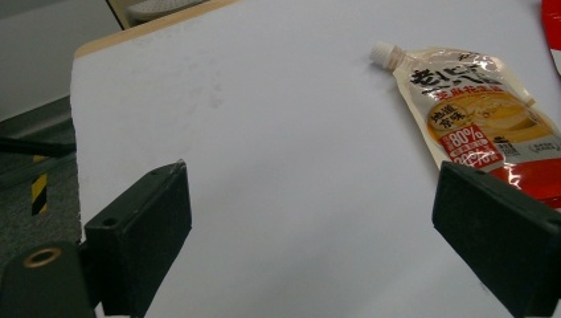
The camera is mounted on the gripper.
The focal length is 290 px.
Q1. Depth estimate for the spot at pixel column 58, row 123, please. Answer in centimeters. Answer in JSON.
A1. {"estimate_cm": 129.0}

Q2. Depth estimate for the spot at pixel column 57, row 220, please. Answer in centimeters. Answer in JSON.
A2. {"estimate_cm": 96.3}

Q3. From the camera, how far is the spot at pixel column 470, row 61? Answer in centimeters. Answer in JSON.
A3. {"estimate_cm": 23.5}

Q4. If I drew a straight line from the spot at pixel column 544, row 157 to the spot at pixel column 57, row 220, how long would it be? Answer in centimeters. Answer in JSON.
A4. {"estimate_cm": 122.6}

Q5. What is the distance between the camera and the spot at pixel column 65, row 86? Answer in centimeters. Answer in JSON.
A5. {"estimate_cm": 123.2}

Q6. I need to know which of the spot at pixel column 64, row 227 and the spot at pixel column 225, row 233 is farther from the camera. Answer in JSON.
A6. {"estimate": "spot at pixel column 64, row 227"}

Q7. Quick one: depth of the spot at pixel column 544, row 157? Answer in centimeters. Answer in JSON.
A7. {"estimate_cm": 16.0}

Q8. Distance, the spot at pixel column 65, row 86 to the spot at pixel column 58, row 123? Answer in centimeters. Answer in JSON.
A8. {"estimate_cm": 18.0}

